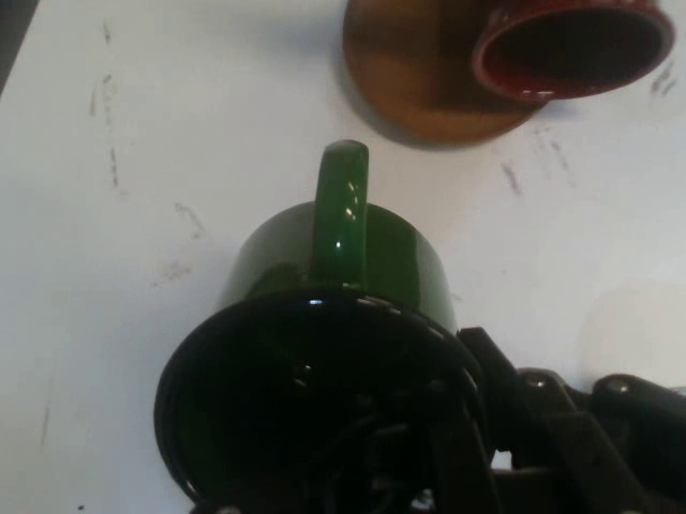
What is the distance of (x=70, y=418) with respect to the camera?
43.4 centimetres

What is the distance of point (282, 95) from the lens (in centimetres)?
42.1

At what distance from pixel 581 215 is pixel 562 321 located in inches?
2.50

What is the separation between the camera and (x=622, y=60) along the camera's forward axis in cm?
33.1

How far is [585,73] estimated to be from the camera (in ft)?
1.122

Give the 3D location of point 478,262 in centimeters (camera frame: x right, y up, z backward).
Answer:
(8.1, -0.4, -39.3)

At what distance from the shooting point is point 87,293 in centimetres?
43.6

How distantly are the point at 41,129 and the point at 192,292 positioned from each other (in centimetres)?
15.6

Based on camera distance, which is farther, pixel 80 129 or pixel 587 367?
pixel 80 129

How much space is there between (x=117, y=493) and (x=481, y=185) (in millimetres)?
306

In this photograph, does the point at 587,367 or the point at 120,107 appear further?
the point at 120,107

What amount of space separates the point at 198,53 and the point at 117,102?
0.065 metres

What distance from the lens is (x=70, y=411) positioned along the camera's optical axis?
434 millimetres

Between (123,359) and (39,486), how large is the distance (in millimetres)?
104

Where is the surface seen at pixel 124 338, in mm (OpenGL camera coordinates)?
(-145, -55, -430)

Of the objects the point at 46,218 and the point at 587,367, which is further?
the point at 46,218

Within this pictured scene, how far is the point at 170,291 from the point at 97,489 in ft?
0.455

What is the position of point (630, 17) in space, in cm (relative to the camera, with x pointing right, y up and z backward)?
(13.9, 11.6, -31.8)

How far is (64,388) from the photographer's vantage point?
1.428 ft

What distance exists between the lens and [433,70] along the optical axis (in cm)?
39.0

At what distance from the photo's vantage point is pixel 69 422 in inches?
17.07
